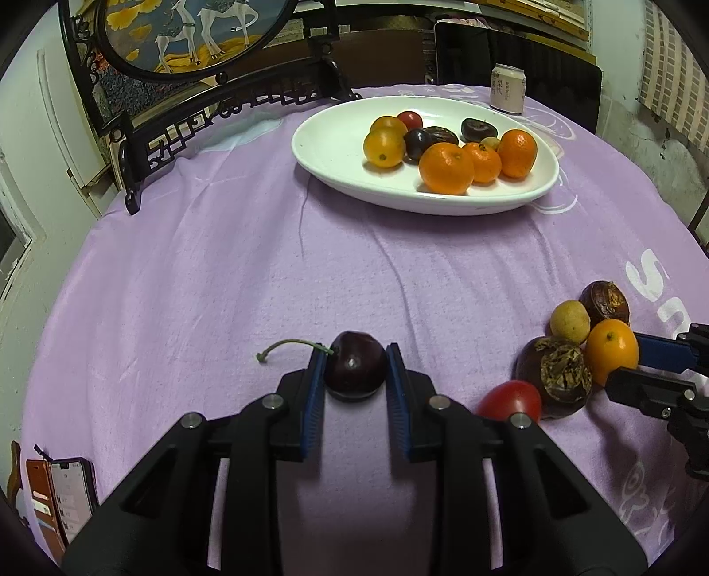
### Nearer to camera: the can @ (508, 89), or the purple tabletop @ (222, 288)?
purple tabletop

### What's the camera's distance to the white plate @ (333, 151) (mm)? Digits only.
248

### Estimate the true distance between the dark cherry @ (355, 370) and the red tomato @ (510, 399). Measure in mm. Digits only.
63

### Note to self: check how much farther the surface at (539, 181) is from the camera than the dark cherry @ (355, 370). Measure in mm. Digits only.
76

### What's the distance from my viewpoint to the red tomato @ (510, 399) (mm)? Digits only.
86

